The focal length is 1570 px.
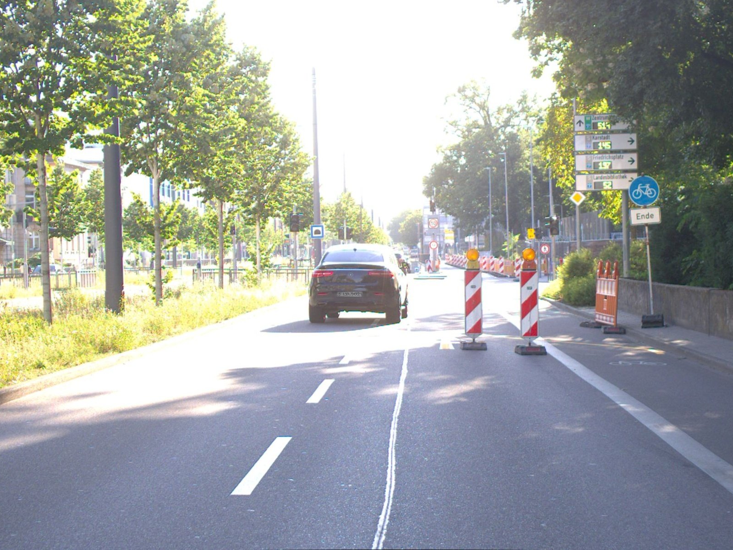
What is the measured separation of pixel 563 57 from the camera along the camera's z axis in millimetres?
38939

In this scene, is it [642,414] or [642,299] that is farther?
[642,299]

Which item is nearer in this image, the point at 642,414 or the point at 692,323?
the point at 642,414

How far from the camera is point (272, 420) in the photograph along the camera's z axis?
1456 cm

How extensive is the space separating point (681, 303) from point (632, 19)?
7.68 metres

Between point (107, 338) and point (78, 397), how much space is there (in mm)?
5762

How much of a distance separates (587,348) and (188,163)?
1128 centimetres

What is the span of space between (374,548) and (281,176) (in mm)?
45579

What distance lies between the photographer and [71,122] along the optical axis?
23.9 meters

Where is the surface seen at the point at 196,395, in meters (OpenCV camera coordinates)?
(-1.87, 1.31, 17.24)

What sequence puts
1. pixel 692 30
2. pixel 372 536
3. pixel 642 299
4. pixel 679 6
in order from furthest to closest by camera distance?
pixel 642 299
pixel 692 30
pixel 679 6
pixel 372 536

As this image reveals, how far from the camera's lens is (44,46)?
73.2ft

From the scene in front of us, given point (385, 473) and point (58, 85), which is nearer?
point (385, 473)

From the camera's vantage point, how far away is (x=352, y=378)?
19619 millimetres

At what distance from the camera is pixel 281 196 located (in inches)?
2104

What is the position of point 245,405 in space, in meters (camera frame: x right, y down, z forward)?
(-1.23, 1.32, 16.01)

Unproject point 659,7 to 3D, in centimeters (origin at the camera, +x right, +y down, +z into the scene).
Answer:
(473, -430, 2530)

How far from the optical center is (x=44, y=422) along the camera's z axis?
47.6ft

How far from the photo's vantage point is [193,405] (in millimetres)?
16033

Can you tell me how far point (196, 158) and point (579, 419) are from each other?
19547 millimetres

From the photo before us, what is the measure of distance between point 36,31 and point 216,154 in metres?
10.2

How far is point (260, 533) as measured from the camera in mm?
8751

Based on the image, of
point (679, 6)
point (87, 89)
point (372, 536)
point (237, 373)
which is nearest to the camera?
point (372, 536)
